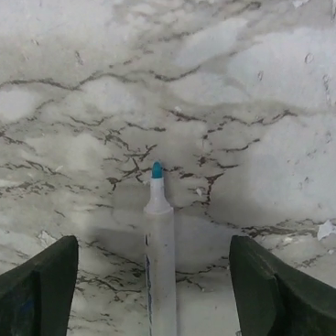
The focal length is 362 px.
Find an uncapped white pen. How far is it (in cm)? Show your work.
Position in the image: (160, 298)
Edges: (146, 279), (175, 278)
Apparent size = √((175 - 146)² + (279 - 278)²) = 29 px
Physical size ≈ 1.3 cm
Distance = focal length · physical size / apparent size = 362 · 1.3 / 29 = 16.2 cm
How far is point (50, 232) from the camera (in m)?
0.164
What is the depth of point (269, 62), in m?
0.136
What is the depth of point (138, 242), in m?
0.162
